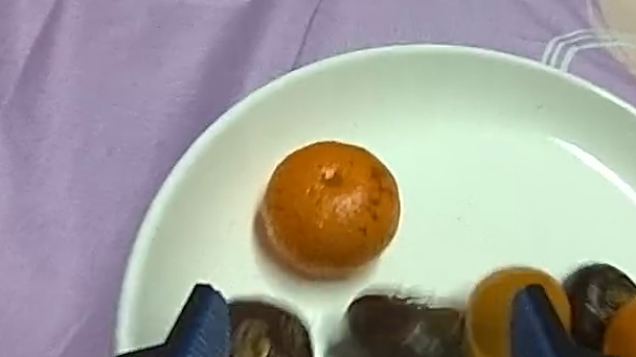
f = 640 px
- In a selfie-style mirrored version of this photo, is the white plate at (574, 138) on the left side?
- Yes.
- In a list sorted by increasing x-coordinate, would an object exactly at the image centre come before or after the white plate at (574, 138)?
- Before.
